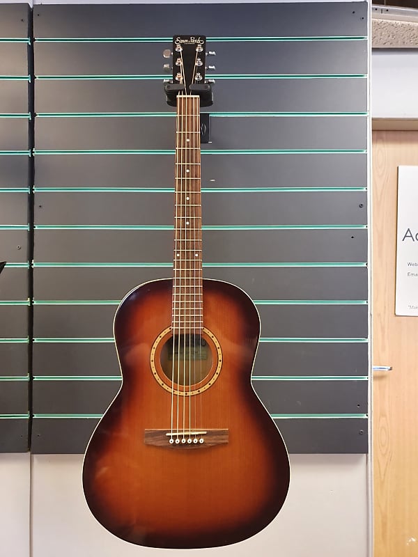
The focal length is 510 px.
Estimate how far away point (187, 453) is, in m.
0.949
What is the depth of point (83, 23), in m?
1.144
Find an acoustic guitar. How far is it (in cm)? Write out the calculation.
Position in the image: (187, 387)
Edge pixels: (184, 547), (187, 39)
Apparent span = √((187 - 184)² + (547 - 39)²) = 508 px
Actual span ≈ 95.5 cm
Depth = focal length × actual span / apparent span = 510 × 95.5 / 508 = 95.9 cm
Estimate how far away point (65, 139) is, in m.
1.144
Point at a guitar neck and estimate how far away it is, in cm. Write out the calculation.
Position in the image: (187, 220)
Edge pixels: (187, 333), (189, 95)
Apparent span = √((189 - 187)² + (333 - 95)²) = 238 px
Actual span ≈ 46.1 cm
Depth = focal length × actual span / apparent span = 510 × 46.1 / 238 = 98.8 cm
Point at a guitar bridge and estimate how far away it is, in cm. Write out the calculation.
Position in the image: (186, 438)
Edge pixels: (143, 438), (228, 437)
Apparent span = √((228 - 143)² + (438 - 437)²) = 85 px
Actual span ≈ 15.8 cm
Depth = focal length × actual span / apparent span = 510 × 15.8 / 85 = 94.8 cm
